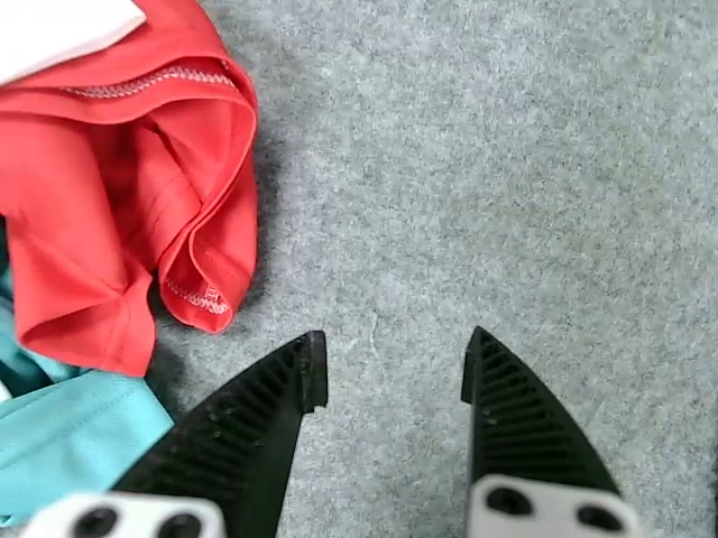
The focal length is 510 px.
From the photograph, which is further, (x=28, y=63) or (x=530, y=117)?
(x=530, y=117)

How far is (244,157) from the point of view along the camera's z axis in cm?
19.1

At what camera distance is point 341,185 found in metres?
0.238

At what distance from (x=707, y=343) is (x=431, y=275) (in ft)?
0.490

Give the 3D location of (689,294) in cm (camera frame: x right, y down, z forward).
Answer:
(17.5, 1.6, 26.0)

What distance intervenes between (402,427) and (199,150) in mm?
162

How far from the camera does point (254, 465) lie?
87 millimetres

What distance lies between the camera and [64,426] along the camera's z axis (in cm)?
19.6

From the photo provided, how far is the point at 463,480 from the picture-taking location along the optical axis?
261 mm

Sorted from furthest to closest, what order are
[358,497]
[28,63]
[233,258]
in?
[358,497]
[233,258]
[28,63]

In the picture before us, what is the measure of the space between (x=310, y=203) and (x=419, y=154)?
0.056 m

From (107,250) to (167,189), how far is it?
0.111ft

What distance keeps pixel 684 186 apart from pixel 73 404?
0.295 meters

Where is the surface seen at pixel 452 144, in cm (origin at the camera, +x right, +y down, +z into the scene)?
(5.1, -5.6, 24.1)

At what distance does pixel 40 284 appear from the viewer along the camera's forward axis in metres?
0.188

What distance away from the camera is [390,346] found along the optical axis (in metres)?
0.249

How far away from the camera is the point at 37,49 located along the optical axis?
0.158 m

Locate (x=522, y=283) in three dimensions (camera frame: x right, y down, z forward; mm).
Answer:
(87, 10, 252)

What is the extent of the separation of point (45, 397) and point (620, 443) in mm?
269

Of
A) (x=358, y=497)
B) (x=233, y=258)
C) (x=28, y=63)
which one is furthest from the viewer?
(x=358, y=497)

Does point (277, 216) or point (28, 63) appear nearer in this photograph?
point (28, 63)

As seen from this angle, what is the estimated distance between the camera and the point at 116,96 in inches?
6.93
